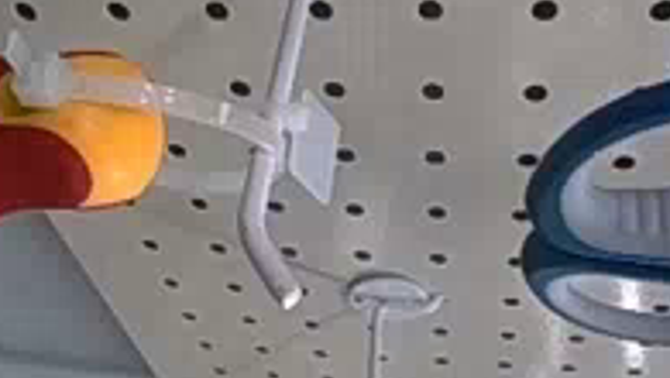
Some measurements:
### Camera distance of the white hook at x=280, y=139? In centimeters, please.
12.9 centimeters

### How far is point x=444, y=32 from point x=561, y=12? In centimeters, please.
3.0 centimeters

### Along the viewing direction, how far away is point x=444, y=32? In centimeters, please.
19.7 centimeters

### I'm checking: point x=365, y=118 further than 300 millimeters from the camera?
no

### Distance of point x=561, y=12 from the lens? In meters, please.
0.187 meters

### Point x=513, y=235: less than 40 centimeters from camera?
yes

